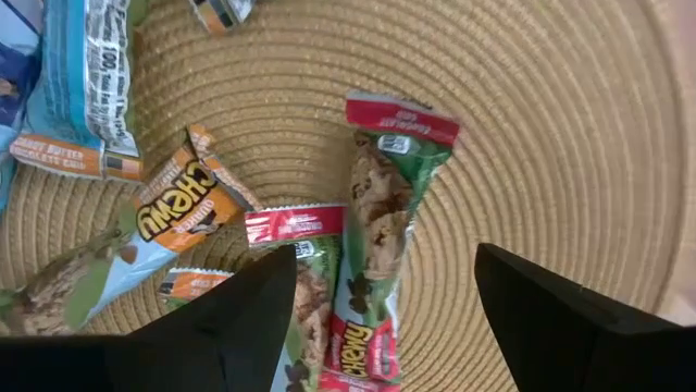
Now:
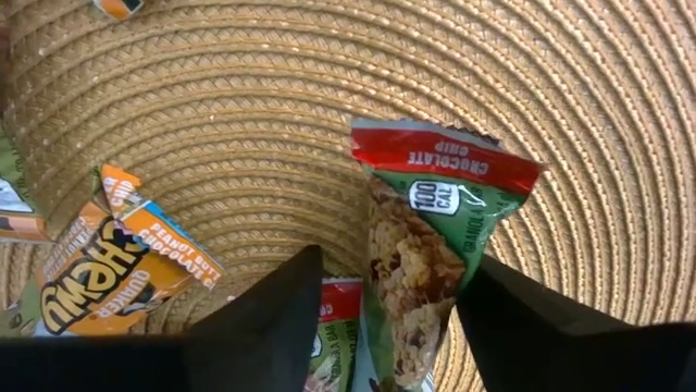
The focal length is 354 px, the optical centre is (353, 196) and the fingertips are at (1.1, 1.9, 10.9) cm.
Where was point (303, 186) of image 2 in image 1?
[323, 151]
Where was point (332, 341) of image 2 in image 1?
[322, 246]
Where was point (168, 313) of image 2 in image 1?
[212, 247]
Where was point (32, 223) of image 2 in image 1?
[136, 165]
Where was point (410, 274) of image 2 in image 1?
[377, 193]
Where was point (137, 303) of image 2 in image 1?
[202, 224]
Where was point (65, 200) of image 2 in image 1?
[151, 155]
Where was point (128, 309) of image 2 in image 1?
[196, 229]
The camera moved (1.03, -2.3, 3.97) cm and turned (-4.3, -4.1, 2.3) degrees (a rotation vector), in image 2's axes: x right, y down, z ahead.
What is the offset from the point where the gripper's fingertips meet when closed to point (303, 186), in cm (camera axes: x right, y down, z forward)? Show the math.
In image 1: (323, 151)
Lens distortion: small
Without the rotation = (323, 151) rotated by (4.3, 4.1, -2.3) degrees = (346, 125)
Shift in y = 125 - 186 = -61 px
Pixels from centre = 125 - 196 = -71 px
Depth = (focal length * move down - pixels from centre * move ahead) / shift = (354 * (-2.3) - (-71) * 3.97) / (-61) = (-814.2 - (-281.87)) / (-61) = -532.33 / (-61) = 8.7 cm
Right of the camera = (x - centre x) * depth / focal length = (303 - 353) * 8.7 / 354 = -1.2 cm
Down from the camera = (y - centre y) * depth / focal length = (186 - 196) * 8.7 / 354 = -0.2 cm
From the fingertips = (right, down, depth) - fingertips = (-1.2, -0.2, 8.7) - (1.1, 1.9, 10.9) = (-2.3, -2.1, -2.2) cm
Between the fingers? no
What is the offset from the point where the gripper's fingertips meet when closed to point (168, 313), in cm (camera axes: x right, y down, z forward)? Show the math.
In image 1: (212, 247)
Lens distortion: small
Without the rotation = (212, 247) rotated by (4.3, 4.1, -2.3) degrees = (243, 224)
Shift in y = 224 - 313 = -89 px
Pixels from centre = 224 - 196 = 28 px
Depth = (focal length * move down - pixels from centre * move ahead) / shift = (354 * (-2.3) - 28 * 3.97) / (-89) = (-814.2 - 111.16) / (-89) = -925.36 / (-89) = 10.4 cm
Right of the camera = (x - centre x) * depth / focal length = (168 - 353) * 10.4 / 354 = -5.4 cm
Down from the camera = (y - centre y) * depth / focal length = (313 - 196) * 10.4 / 354 = 3.4 cm
From the fingertips = (right, down, depth) - fingertips = (-5.4, 3.4, 10.4) - (1.1, 1.9, 10.9) = (-6.5, 1.5, -0.5) cm
Between the fingers? no
